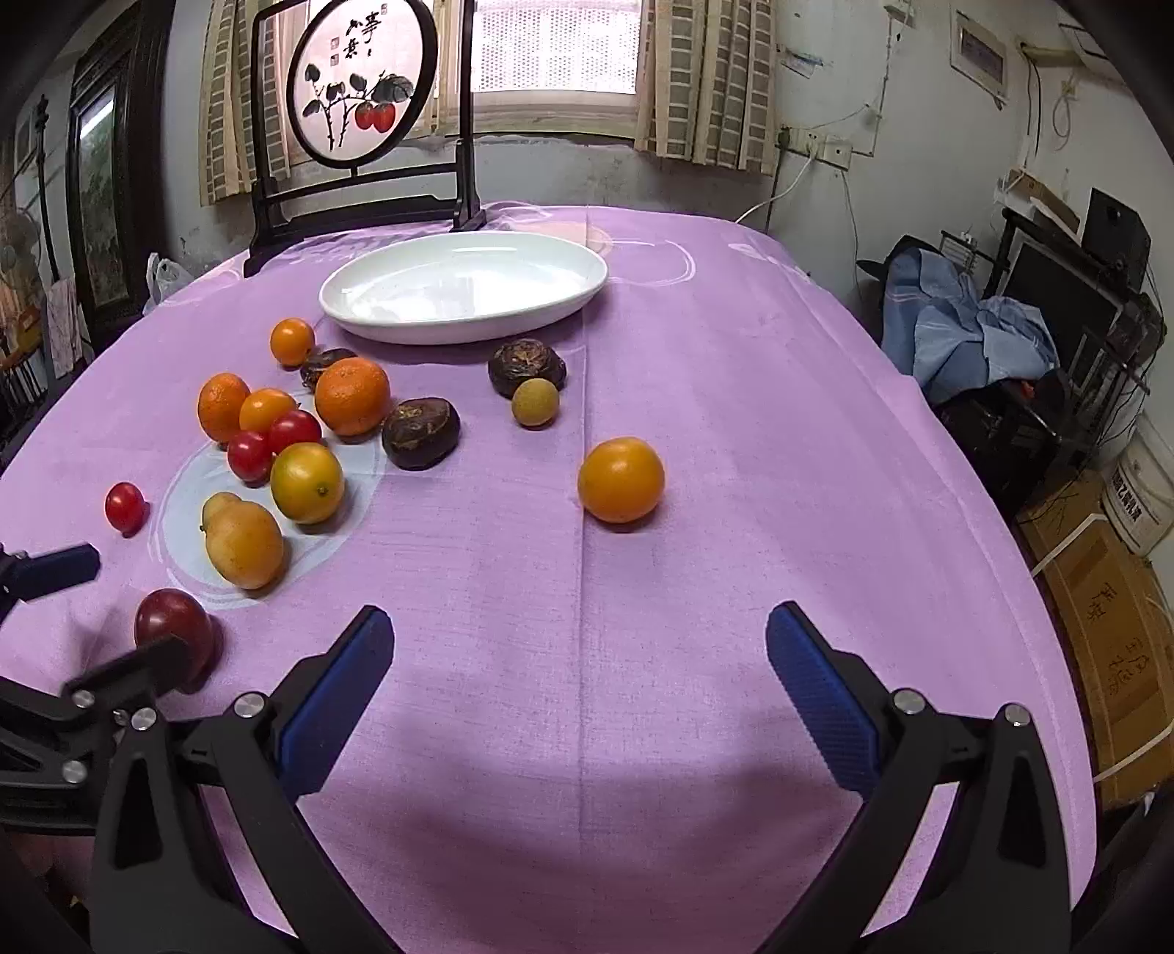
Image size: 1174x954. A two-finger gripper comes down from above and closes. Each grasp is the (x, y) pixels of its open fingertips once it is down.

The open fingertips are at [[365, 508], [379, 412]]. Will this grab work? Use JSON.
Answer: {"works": false, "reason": "slips"}

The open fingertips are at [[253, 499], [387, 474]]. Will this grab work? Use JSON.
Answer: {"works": true}

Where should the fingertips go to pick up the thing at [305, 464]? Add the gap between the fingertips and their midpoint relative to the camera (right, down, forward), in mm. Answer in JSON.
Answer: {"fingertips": [[259, 489], [383, 507]], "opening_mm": 78, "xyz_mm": [-127, 9, 188]}

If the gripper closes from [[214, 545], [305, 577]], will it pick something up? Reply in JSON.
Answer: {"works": true}

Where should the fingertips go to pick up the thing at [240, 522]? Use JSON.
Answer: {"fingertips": [[203, 551], [320, 566]]}

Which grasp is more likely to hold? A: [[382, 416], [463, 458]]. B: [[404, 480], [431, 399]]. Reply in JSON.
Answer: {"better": "B", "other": "blocked"}

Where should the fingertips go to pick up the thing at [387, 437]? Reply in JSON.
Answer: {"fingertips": [[365, 451], [479, 420]]}

